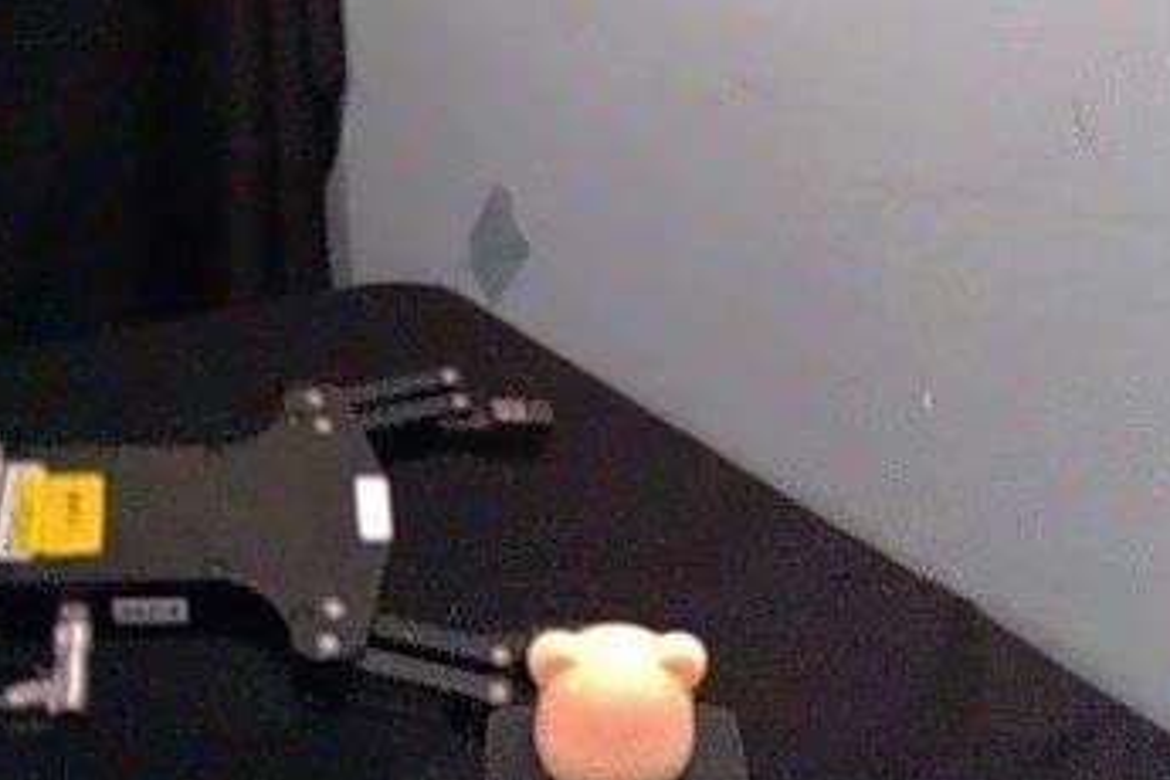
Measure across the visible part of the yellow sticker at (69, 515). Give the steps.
True size ≈ 2.1 cm
Edges: (15, 515), (103, 515)
Apparent size = 103 − 15 = 88 px
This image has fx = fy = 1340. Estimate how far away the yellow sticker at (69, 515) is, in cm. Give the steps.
Depth = focal length × true size ÷ apparent size = 1340 × 2.1 ÷ 88 = 32.0 cm
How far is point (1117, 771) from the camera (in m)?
0.448
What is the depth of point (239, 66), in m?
0.905
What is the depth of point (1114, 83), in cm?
45.2
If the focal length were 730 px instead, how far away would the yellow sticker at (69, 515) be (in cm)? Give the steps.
Depth = focal length × true size ÷ apparent size = 730 × 2.1 ÷ 88 = 17.4 cm
